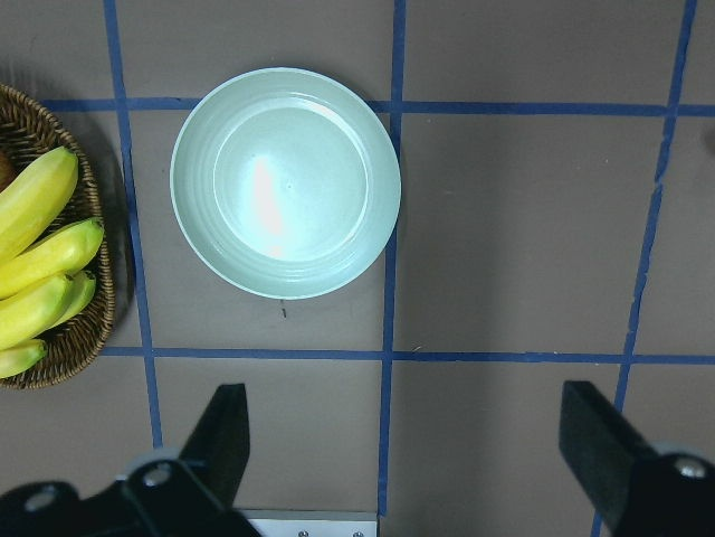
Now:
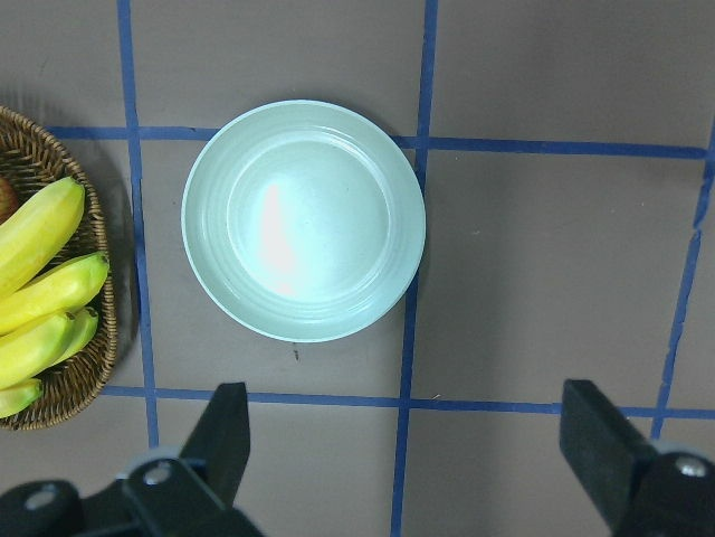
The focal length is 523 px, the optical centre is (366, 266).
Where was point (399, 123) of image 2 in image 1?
[373, 88]
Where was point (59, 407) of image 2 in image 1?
[63, 366]
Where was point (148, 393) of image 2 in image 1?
[146, 352]
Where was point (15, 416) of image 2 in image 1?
[21, 375]
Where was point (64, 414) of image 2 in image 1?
[67, 372]
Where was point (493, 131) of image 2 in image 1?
[463, 94]
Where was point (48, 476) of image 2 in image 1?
[56, 433]
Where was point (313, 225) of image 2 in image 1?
[295, 188]
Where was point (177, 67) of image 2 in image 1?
[160, 39]
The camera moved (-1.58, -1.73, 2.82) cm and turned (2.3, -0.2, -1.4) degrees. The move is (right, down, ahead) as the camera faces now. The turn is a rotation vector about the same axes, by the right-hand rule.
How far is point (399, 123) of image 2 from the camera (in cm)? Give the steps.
Match in image 1: (373, 88)
Lens distortion: small
With the camera's turn undone = (373, 88) rotated by (-2.3, 0.2, 1.4) degrees = (379, 111)
Shift in x = 379 - 399 = -20 px
Pixels from centre = 379 - 366 = 13 px
Depth = (focal length * move right - pixels from centre * move ahead) / shift = (523 * (-1.58) - 13 * 2.82) / (-20) = (-826.34 - 36.66) / (-20) = -863 / (-20) = 43.1 cm
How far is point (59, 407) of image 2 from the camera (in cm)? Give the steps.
Match in image 1: (63, 366)
Lens distortion: small
With the camera's turn undone = (63, 366) rotated by (-2.3, 0.2, 1.4) degrees = (60, 380)
Shift in y = 380 - 407 = -27 px
Pixels from centre = 380 - 266 = 114 px
Depth = (focal length * move down - pixels from centre * move ahead) / shift = (523 * (-1.73) - 114 * 2.82) / (-27) = (-904.79 - 321.48) / (-27) = -1226.27 / (-27) = 45.4 cm
